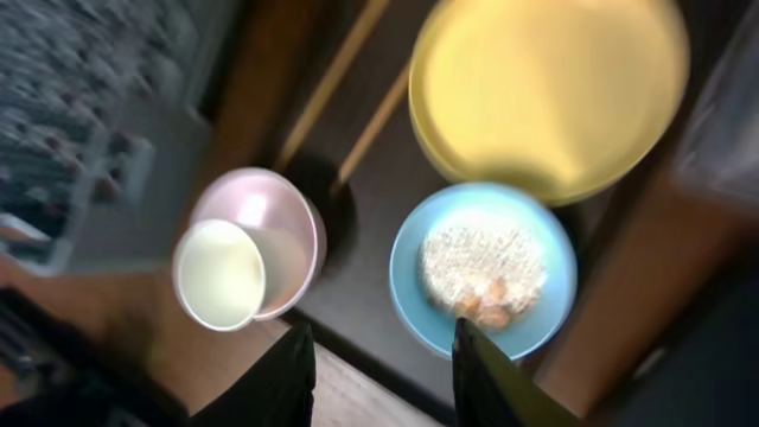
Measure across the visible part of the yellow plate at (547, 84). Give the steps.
Actual size ≈ 18.4 cm
Edge pixels: (410, 102), (678, 102)
Apparent size = 678 - 410 = 268 px
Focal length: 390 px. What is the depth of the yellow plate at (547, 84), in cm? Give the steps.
Depth = focal length · actual size / apparent size = 390 · 18.4 / 268 = 26.8 cm
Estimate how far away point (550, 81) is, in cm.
29.0
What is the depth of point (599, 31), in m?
0.280
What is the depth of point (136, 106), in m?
0.309
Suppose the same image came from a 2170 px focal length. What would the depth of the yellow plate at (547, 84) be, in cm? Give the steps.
Depth = focal length · actual size / apparent size = 2170 · 18.4 / 268 = 149.0 cm
